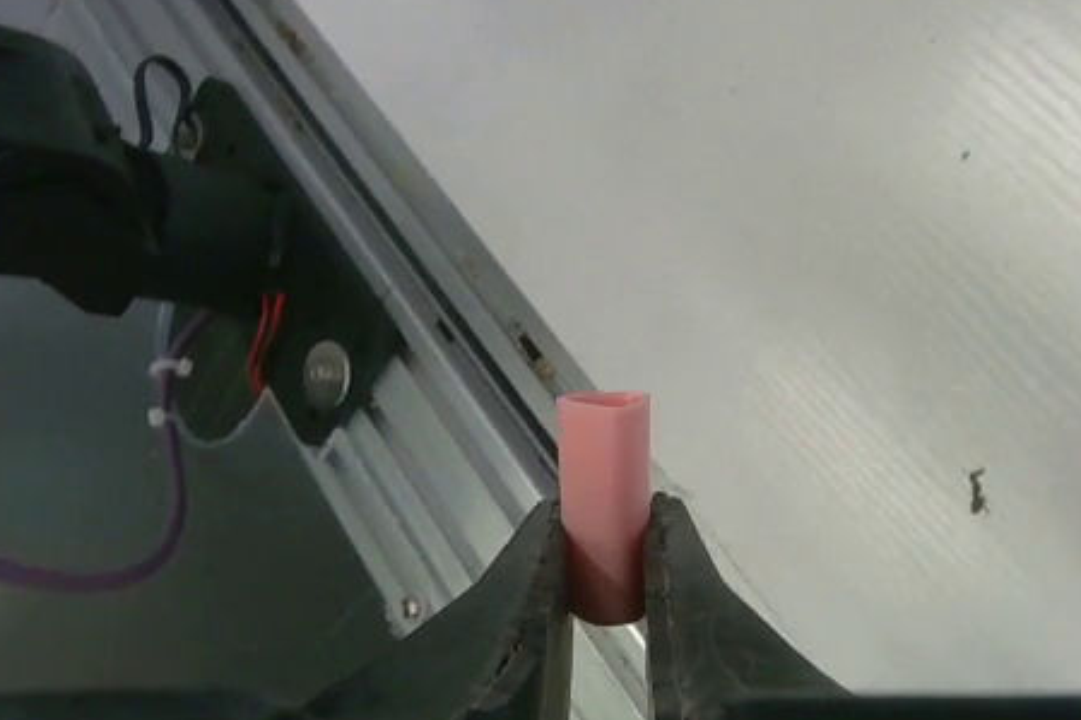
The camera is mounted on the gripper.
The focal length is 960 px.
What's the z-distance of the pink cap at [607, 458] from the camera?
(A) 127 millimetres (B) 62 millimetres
A
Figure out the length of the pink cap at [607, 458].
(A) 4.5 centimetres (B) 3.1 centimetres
B
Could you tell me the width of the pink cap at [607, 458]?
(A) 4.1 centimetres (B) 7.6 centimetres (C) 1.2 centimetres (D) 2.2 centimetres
C
